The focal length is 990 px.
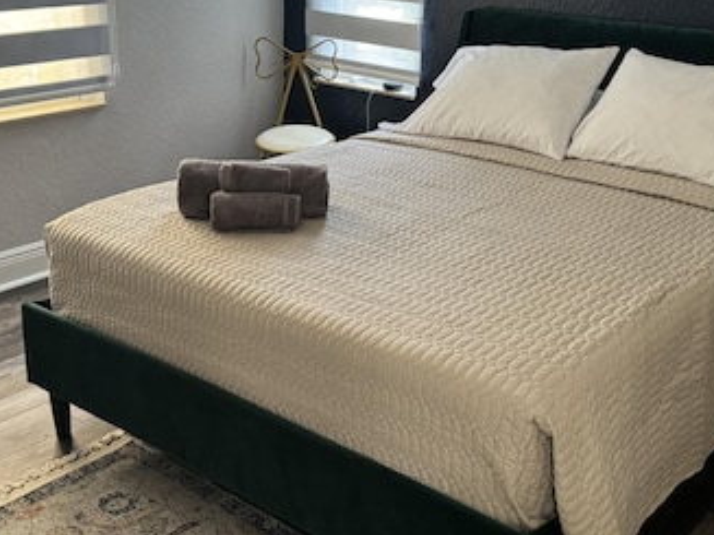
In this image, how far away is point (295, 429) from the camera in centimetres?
201

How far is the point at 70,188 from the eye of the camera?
3.78 m

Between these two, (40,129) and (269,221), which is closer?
(269,221)

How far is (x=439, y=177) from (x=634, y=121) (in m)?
0.64

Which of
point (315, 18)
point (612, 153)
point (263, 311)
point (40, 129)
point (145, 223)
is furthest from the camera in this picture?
point (315, 18)

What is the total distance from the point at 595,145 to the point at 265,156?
5.09 ft

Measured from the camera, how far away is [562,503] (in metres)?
1.74

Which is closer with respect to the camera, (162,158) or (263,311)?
(263,311)

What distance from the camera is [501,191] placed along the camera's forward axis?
2.78 m

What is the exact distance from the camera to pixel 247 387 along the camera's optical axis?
2.12 metres

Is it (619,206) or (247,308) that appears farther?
(619,206)

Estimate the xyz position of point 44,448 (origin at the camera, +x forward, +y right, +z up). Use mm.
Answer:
(2636, -829, -480)

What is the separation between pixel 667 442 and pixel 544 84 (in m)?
1.52

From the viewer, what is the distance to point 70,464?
256 cm

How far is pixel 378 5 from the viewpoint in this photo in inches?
161

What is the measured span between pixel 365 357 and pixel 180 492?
0.82 metres

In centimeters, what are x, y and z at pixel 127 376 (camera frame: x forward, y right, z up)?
(234, -54, -26)

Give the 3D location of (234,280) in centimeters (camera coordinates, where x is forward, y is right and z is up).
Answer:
(214, -26, -3)

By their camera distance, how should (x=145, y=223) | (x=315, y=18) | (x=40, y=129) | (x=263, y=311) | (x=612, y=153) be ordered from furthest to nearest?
1. (x=315, y=18)
2. (x=40, y=129)
3. (x=612, y=153)
4. (x=145, y=223)
5. (x=263, y=311)

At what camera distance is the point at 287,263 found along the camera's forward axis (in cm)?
221

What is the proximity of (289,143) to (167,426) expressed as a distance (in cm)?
182

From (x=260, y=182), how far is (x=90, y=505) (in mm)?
882

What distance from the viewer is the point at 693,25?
10.8 ft
